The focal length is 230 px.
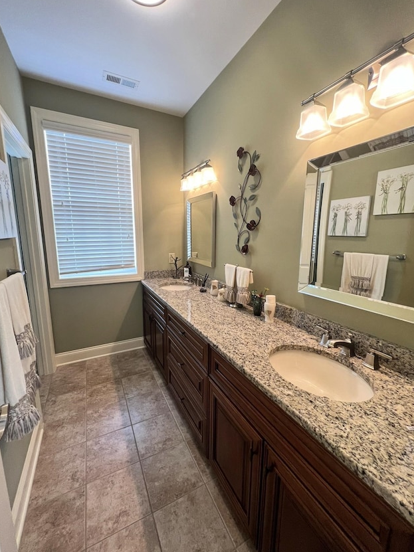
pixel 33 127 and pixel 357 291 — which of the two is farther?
pixel 33 127

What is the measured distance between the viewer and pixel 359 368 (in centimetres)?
101

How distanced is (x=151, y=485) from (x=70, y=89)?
3.39 m

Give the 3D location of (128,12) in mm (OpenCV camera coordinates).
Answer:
(-511, -1713, 1476)

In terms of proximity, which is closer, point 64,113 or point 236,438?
point 236,438

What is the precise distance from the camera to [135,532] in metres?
1.16

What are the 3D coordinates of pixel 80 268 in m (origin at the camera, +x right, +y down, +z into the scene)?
(-1.44, -0.08, 2.59)

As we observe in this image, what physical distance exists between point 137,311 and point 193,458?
70.7 inches

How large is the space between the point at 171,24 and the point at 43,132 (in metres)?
1.53

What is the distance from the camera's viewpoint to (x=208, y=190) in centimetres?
238

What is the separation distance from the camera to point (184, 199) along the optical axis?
296cm

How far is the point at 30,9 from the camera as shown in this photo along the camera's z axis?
57.1 inches

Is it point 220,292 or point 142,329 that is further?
point 142,329

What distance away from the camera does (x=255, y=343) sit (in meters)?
1.23

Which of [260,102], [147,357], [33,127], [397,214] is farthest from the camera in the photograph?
[147,357]

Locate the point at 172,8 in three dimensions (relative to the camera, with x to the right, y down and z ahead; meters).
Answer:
(-0.22, -1.71, 1.45)

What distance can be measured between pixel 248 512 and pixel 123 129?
327 centimetres

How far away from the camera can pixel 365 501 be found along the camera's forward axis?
583 mm

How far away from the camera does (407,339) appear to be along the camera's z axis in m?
0.98

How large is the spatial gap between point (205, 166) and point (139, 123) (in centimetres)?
107

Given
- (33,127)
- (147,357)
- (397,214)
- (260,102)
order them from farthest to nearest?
(147,357), (33,127), (260,102), (397,214)

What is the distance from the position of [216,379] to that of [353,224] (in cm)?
107

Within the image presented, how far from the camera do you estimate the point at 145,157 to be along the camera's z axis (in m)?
2.71
